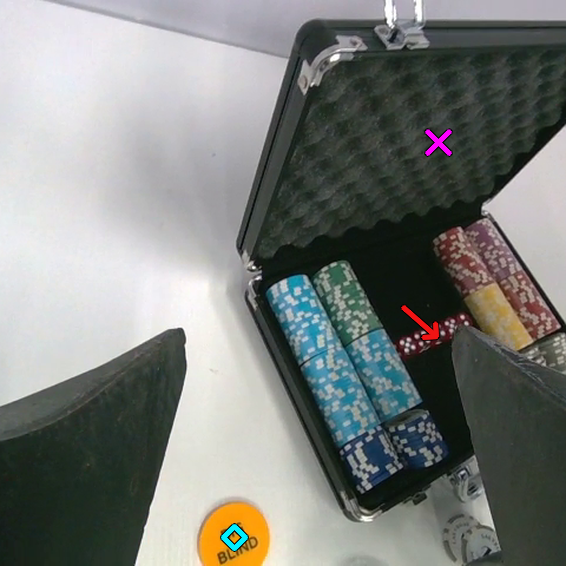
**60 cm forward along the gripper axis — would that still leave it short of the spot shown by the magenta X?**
No

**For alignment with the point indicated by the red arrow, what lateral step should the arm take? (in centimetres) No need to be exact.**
right: 11

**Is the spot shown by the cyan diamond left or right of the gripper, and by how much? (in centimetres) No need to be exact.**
left: 6

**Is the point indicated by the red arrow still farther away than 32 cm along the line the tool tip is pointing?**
No

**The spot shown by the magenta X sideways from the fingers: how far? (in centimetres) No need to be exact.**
right: 9

